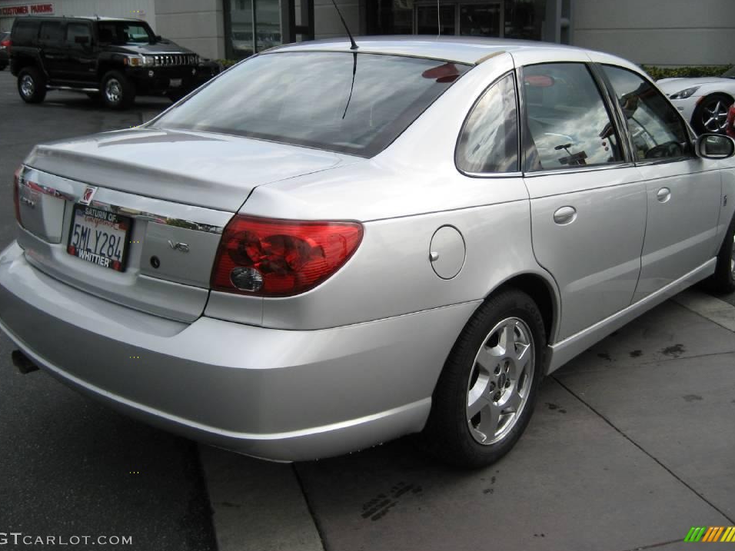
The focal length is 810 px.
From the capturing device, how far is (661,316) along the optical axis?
512 cm

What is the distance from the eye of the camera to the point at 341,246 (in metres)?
2.48

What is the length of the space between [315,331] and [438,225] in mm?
592

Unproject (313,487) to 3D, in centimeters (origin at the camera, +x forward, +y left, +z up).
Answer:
(313, 21, -82)

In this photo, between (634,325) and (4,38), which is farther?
(4,38)

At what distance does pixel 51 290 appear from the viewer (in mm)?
2983

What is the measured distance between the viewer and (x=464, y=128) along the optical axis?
9.99 ft

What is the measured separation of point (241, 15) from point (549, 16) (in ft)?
40.5

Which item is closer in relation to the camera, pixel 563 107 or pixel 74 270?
pixel 74 270

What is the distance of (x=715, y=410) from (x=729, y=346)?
3.13ft

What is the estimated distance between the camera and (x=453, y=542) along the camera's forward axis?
2772mm

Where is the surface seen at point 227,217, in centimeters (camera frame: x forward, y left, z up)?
(248, 43, 18)

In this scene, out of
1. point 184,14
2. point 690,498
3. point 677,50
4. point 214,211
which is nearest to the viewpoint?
point 214,211

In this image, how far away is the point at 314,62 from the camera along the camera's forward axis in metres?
3.63

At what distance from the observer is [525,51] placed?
11.5 ft

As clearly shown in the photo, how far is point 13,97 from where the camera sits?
21840 millimetres

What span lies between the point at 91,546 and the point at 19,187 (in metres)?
1.47

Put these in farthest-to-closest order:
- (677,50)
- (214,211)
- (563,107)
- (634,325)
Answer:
1. (677,50)
2. (634,325)
3. (563,107)
4. (214,211)

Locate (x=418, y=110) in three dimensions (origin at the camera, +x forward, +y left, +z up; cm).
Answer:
(304, -19, 62)

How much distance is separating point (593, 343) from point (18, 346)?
2.53 meters

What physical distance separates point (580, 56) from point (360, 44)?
106cm

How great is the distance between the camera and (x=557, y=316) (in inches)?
135
